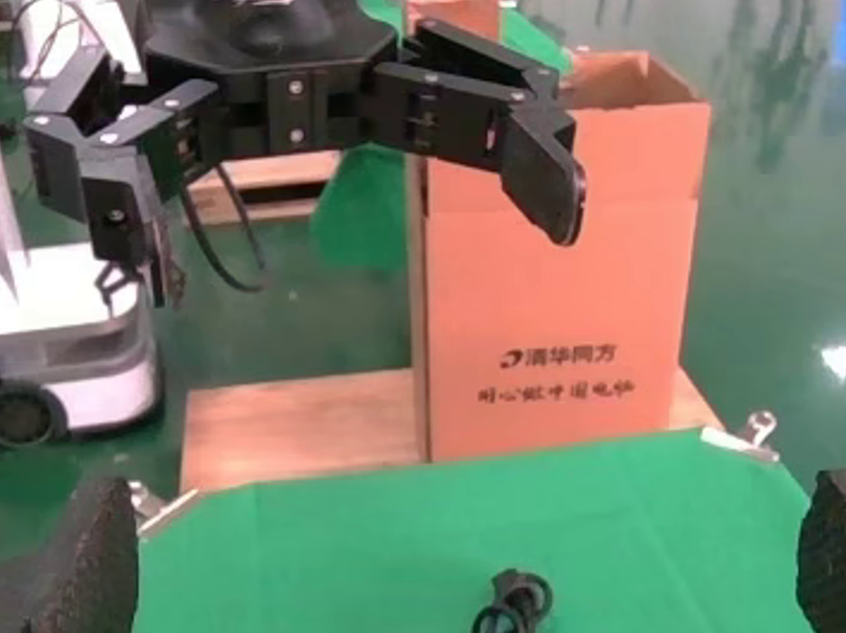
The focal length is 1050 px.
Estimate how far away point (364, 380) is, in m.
2.258
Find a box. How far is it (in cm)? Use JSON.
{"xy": [546, 321], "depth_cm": 154.5}
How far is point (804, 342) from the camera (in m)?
2.266
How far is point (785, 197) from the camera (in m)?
2.891
